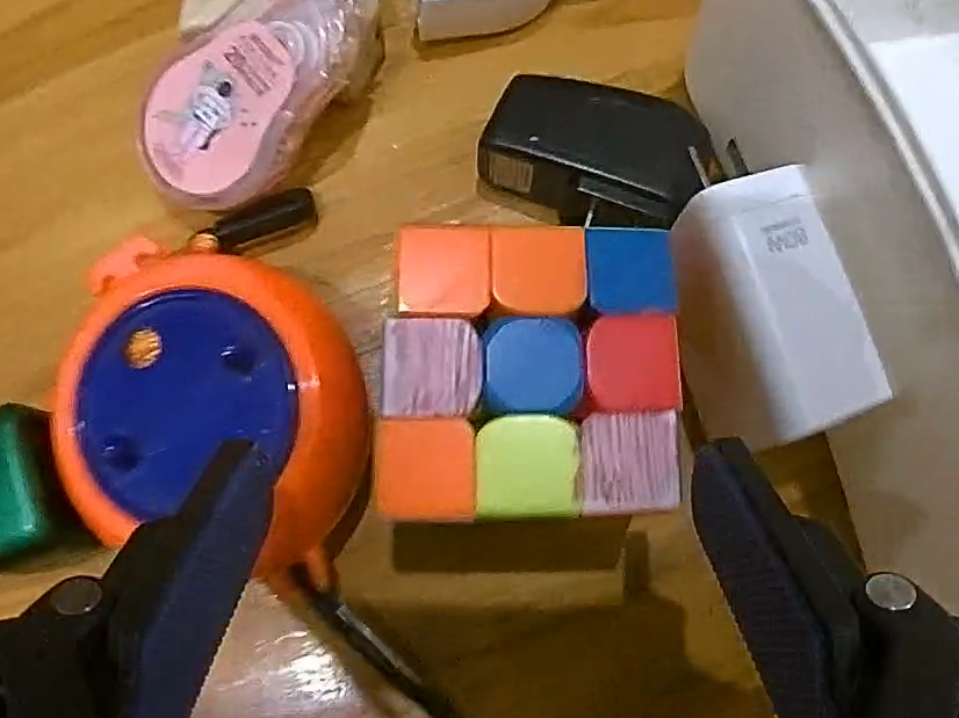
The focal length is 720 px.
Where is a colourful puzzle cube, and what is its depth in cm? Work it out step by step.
Location: (530, 372)
Endpoints: (383, 374), (679, 374)
Size in pixels = 679 - 383 = 296 px
Actual size ≈ 5.3 cm
Distance from the camera = focal length × actual size / size in pixels = 720 × 5.3 / 296 = 12.9 cm
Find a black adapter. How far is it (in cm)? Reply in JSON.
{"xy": [585, 152], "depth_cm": 17.6}
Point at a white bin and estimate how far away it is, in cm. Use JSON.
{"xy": [800, 48], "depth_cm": 13.2}
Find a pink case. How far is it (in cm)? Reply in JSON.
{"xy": [243, 94], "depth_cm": 17.2}
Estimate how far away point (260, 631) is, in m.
0.155
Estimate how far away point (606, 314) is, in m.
0.129
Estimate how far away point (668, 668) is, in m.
0.154
